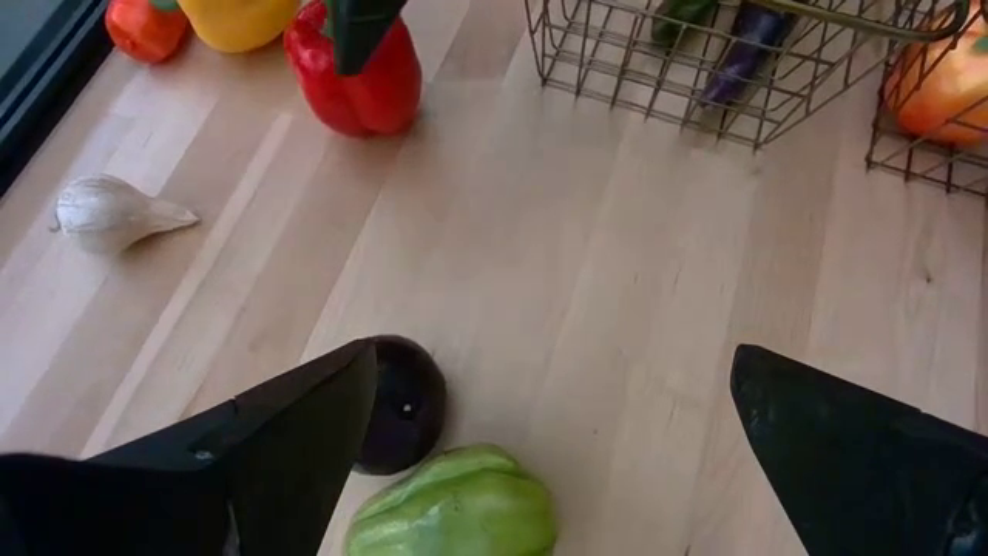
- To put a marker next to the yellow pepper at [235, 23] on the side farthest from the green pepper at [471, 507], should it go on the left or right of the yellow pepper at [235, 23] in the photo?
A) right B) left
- B)
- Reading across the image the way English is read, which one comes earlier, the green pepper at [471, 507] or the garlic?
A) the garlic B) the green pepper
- A)
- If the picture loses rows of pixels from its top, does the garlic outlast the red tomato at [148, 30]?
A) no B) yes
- B)
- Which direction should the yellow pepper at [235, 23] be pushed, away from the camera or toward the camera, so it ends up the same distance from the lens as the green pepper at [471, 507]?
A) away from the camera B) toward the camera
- B)
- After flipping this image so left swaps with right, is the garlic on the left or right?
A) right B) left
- A)
